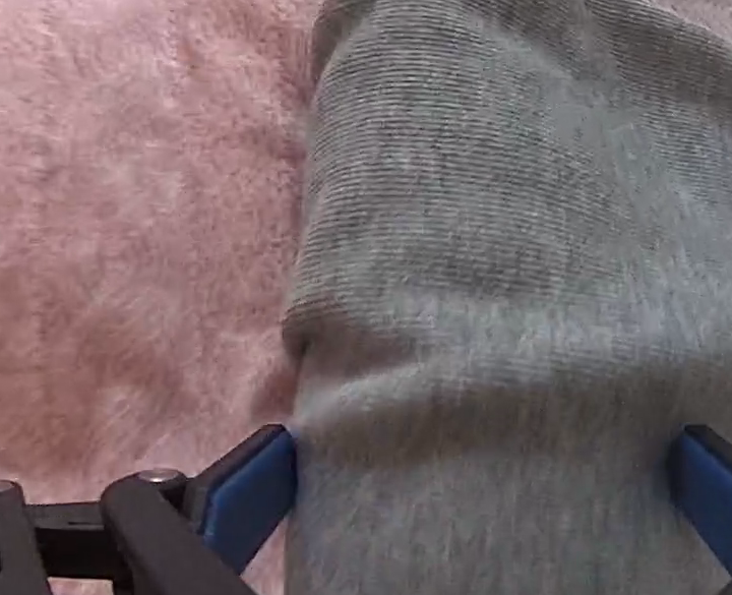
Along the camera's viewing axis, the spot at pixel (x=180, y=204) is seven inches out.
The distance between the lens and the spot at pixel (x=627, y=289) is six inches.
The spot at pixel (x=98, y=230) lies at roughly six inches from the camera.
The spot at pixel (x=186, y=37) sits seven inches from the camera.
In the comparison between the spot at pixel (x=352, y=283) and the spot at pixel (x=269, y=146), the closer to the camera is the spot at pixel (x=352, y=283).
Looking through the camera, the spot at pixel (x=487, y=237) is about six inches away.
